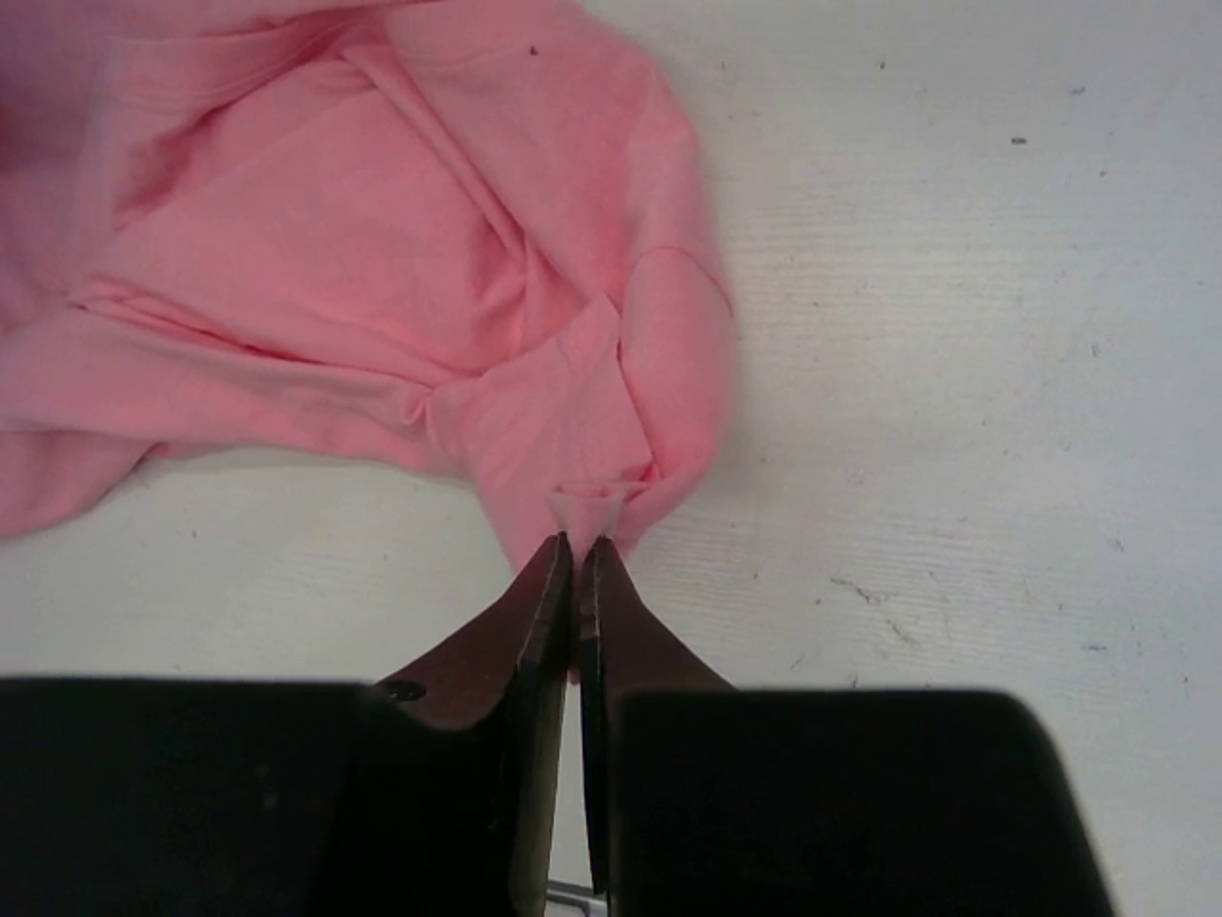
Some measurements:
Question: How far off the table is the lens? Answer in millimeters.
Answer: 278

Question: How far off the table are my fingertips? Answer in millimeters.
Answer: 137

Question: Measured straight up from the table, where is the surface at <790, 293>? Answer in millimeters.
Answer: 0

